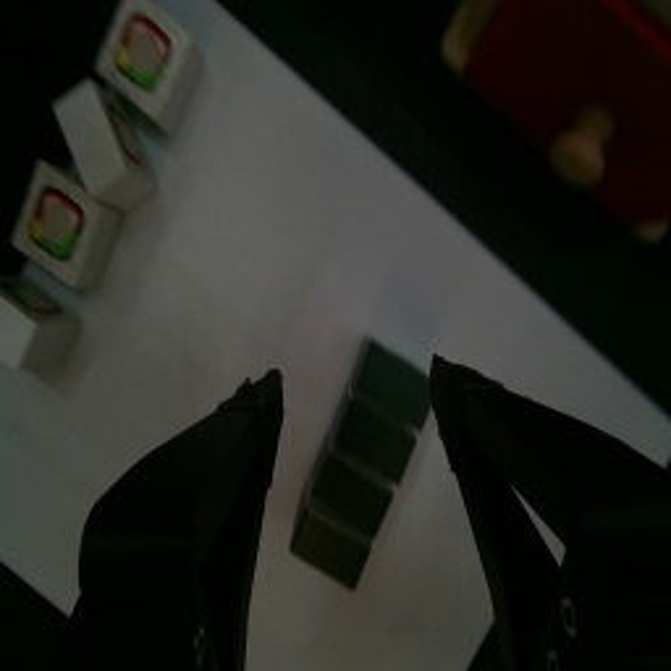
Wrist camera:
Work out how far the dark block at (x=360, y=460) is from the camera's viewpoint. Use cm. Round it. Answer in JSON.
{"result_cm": 21}
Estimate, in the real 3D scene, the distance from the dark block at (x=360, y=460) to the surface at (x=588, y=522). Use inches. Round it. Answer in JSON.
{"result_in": 6}
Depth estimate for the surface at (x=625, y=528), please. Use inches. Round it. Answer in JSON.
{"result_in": 3}
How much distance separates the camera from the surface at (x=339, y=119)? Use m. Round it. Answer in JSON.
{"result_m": 0.24}
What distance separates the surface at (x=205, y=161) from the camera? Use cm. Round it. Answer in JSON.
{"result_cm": 24}
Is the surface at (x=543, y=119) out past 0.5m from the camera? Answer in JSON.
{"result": false}
